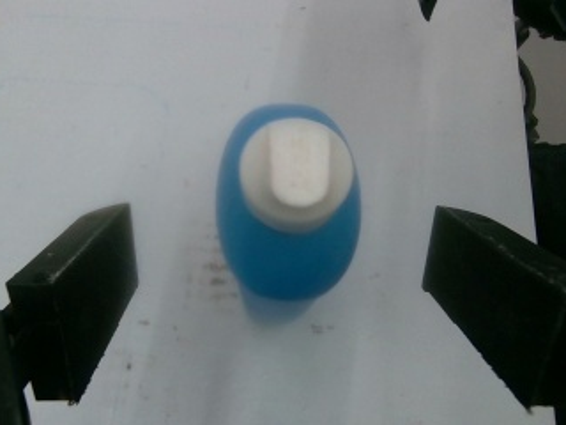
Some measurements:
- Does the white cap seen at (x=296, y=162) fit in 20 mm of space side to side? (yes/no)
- No
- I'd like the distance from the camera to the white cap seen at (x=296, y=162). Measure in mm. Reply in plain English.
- The white cap seen at (x=296, y=162) sits 101 mm from the camera.
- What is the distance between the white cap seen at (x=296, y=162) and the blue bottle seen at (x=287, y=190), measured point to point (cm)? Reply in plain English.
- A string stretched from the white cap seen at (x=296, y=162) to the blue bottle seen at (x=287, y=190) would measure 0.8 cm.
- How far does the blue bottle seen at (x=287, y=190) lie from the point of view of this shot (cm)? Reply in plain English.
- In this image, the depth of the blue bottle seen at (x=287, y=190) is roughly 9.9 cm.
